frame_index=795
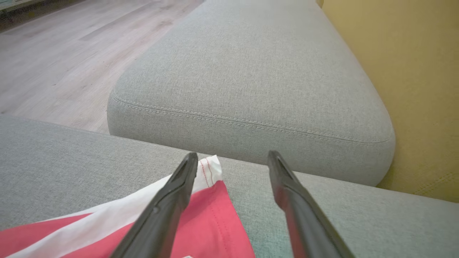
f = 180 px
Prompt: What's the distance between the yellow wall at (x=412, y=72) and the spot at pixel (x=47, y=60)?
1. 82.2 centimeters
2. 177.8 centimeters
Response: 2

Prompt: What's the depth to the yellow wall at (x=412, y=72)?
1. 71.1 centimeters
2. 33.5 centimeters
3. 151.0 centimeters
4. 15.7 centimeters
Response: 2

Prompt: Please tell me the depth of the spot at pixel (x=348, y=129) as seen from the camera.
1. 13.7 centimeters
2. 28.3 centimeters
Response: 2

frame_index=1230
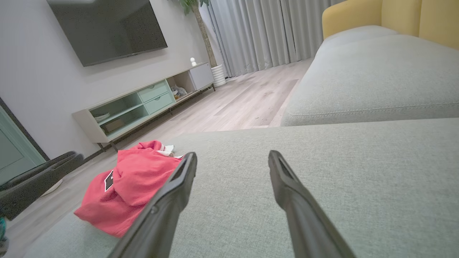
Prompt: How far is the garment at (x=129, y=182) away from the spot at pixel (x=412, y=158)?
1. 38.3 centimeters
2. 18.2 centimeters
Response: 1

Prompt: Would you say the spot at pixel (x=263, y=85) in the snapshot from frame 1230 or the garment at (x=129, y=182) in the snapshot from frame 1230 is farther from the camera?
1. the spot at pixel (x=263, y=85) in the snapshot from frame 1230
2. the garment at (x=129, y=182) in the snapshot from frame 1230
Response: 1

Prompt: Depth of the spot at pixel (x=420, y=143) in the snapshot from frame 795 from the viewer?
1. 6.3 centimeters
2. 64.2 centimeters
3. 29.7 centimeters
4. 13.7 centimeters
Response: 3

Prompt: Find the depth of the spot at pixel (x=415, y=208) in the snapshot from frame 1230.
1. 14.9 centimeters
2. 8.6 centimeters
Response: 1

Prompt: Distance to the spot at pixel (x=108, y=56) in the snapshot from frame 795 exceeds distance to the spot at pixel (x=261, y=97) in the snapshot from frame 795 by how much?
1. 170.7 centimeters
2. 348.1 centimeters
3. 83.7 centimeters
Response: 3

